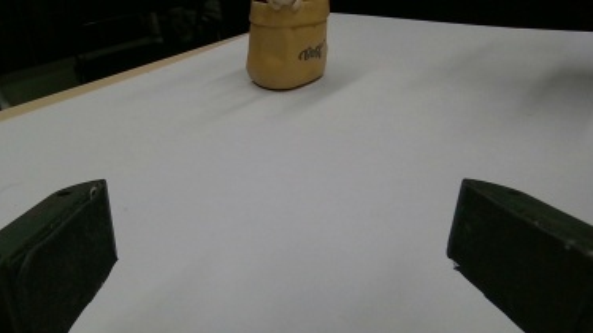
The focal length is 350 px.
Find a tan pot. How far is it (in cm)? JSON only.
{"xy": [289, 48], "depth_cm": 32.1}
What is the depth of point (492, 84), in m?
0.332
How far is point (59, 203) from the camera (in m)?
0.077
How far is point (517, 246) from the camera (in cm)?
7.3
